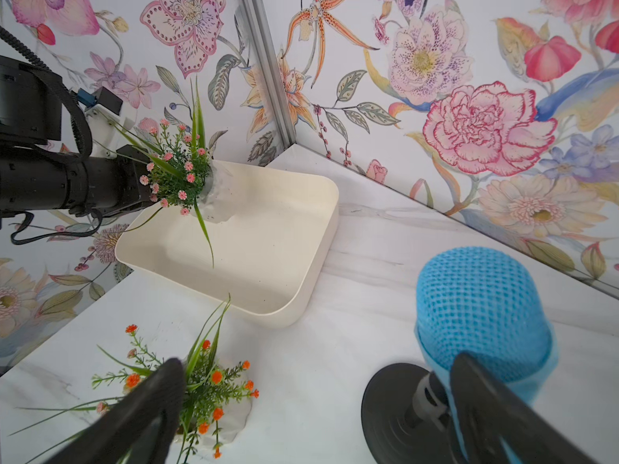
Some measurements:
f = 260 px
If the camera swivels sideways, in which direction, right or left, is the potted gypsophila at <215, 385> lost before it is ever centred?
[1] right
[2] left
Answer:
1
Fill the blank with left or right so the sentence is correct for the camera view: 'The gripper is not to the ___ of the potted gypsophila at <215, 385>.'
[1] right
[2] left
Answer:
2
